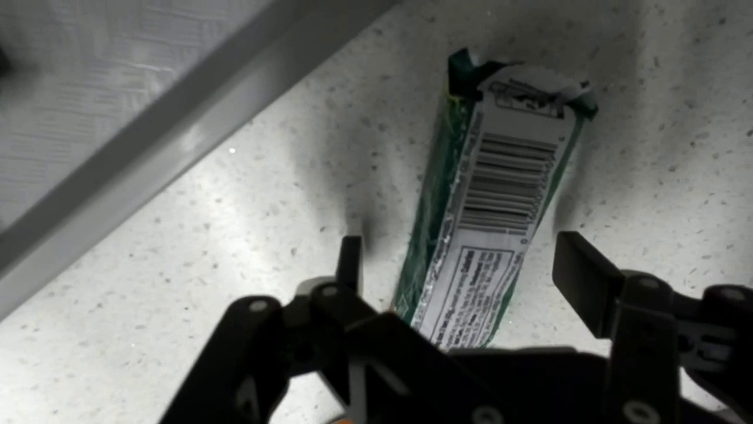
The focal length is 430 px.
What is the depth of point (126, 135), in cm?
13.5
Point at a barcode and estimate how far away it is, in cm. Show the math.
Location: (513, 159)
Edge pixels: (496, 231), (520, 138)
Span in the image = sqrt((520 - 496)^2 + (231 - 138)^2) = 96 px
Actual span: about 3.1 cm
Depth = focal length * actual span / span in the image = 430 * 3.1 / 96 = 13.9 cm
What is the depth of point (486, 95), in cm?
12.3
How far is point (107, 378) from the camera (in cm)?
18.5
